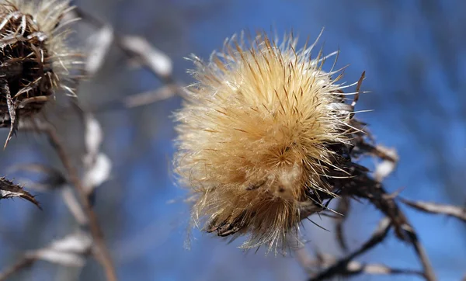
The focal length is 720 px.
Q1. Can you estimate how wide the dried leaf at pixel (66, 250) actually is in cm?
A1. 0.4

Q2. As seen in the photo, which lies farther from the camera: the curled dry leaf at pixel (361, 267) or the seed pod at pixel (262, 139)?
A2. curled dry leaf

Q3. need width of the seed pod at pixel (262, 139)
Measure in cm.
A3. 2.5

